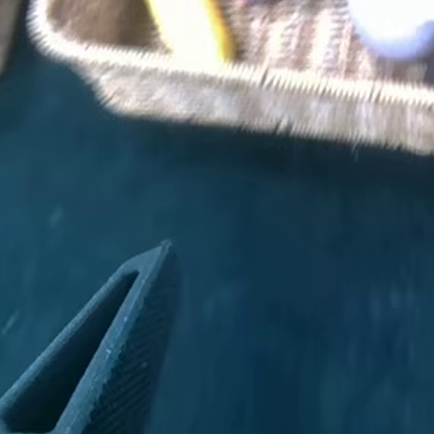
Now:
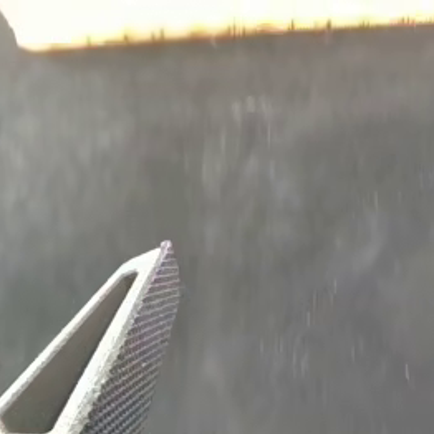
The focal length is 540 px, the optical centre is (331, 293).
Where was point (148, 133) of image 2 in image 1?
[258, 295]
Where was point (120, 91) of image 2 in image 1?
[226, 214]
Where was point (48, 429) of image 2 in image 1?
on the gripper
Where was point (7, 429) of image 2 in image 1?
on the gripper
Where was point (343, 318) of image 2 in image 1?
out of view
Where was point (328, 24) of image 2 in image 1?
out of view
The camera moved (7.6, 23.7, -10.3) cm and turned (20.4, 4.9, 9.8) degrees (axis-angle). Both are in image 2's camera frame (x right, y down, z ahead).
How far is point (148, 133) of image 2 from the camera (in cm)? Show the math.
Same point in image 1: (258, 295)
Lens distortion: small
Without the rotation = (258, 295) rotated by (-20.4, -4.9, -9.8) degrees = (222, 515)
Parallax in y = 515 − 133 = 382 px
Pixels from centre = 515 − 293 = 222 px
Depth = (focal length × move down − pixels from centre × move ahead) ÷ parallax = (540 × 23.7 − 222 × (-10.3)) ÷ 382 = (12798 − (-2286.6)) ÷ 382 = 15084.6 ÷ 382 = 39.5 cm
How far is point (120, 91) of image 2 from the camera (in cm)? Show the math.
Same point in image 1: (226, 214)
Lens distortion: small
Without the rotation = (226, 214) rotated by (-20.4, -4.9, -9.8) degrees = (179, 432)
Parallax in y = 432 − 91 = 341 px
Pixels from centre = 432 − 293 = 139 px
Depth = (focal length × move down − pixels from centre × move ahead) ÷ parallax = (540 × 23.7 − 139 × (-10.3)) ÷ 341 = (12798 − (-1431.7)) ÷ 341 = 14229.7 ÷ 341 = 41.7 cm
